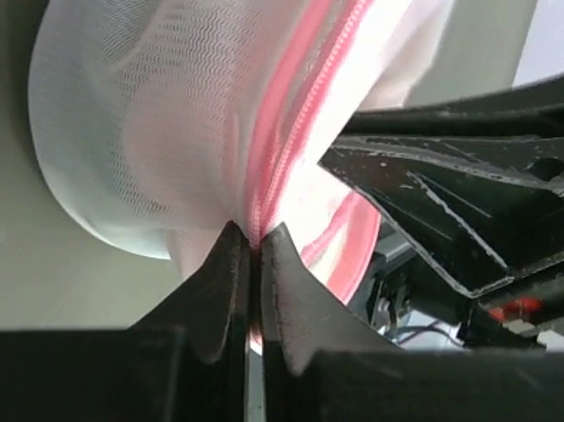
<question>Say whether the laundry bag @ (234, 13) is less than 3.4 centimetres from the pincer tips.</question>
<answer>no</answer>
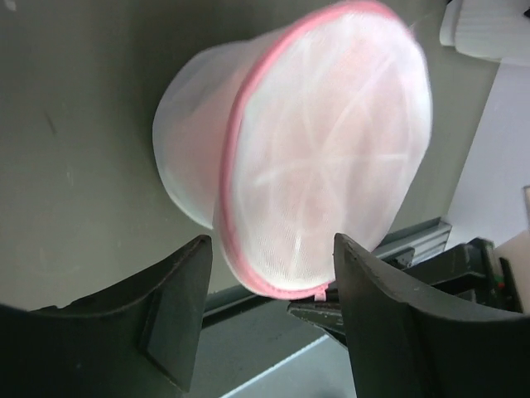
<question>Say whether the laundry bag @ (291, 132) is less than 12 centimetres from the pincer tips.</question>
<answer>yes</answer>
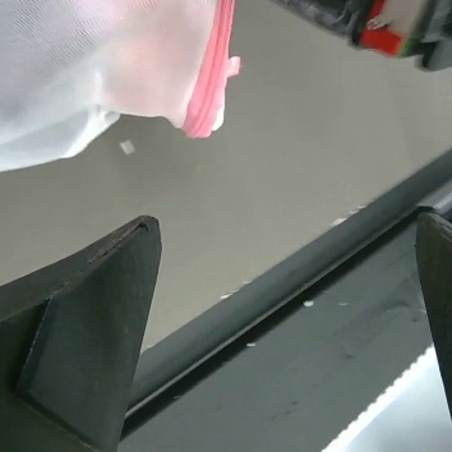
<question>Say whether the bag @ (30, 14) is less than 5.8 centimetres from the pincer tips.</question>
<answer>no</answer>
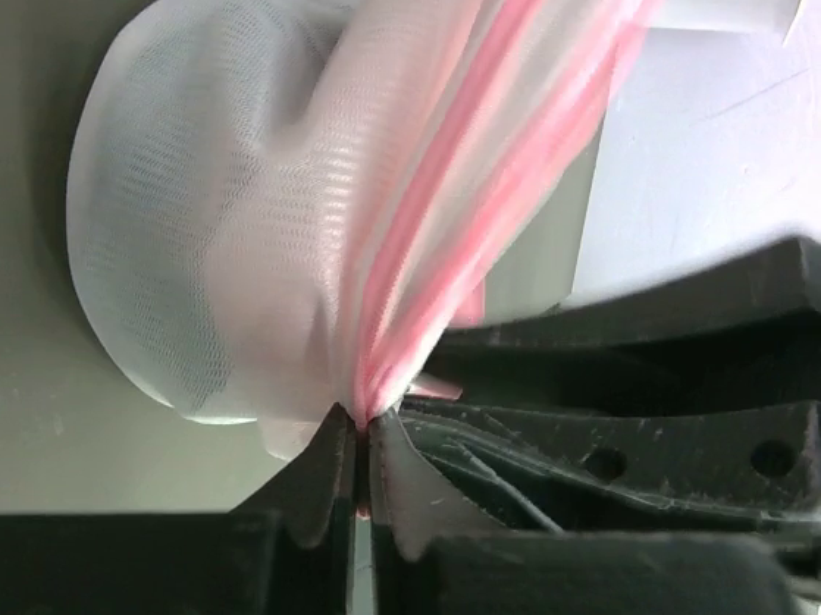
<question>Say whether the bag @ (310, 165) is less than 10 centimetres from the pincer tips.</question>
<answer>yes</answer>
